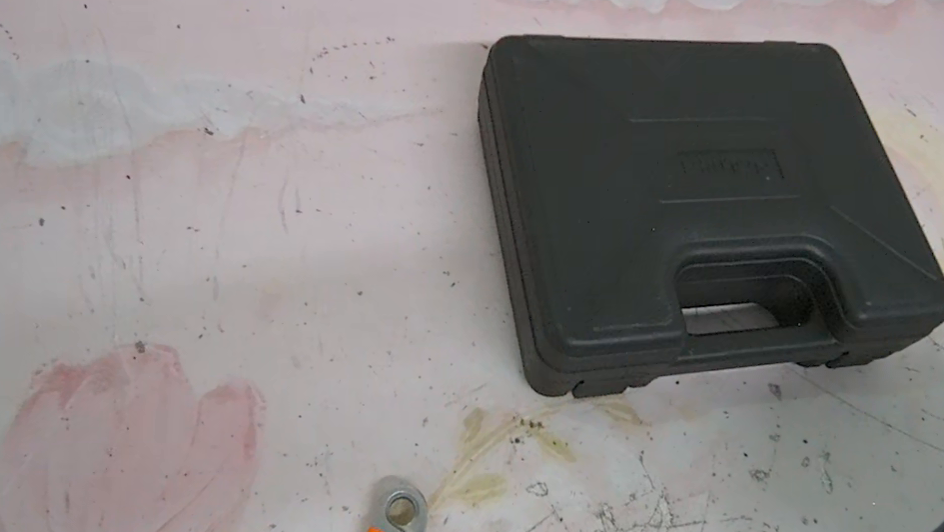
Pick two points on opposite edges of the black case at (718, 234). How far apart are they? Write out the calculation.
Real size ≈ 18.4 cm
Edge pixels: (695, 42), (734, 366)
Apparent size = √((734 − 695)² + (366 − 42)²) = 326 px
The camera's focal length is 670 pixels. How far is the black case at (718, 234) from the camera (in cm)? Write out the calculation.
Depth = focal length × real size / apparent size = 670 × 18.4 / 326 = 37.8 cm
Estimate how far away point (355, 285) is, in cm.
36.4
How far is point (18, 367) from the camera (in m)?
0.313
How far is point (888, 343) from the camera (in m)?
0.365
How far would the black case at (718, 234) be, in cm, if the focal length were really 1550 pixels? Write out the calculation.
Depth = focal length × real size / apparent size = 1550 × 18.4 / 326 = 87.5 cm
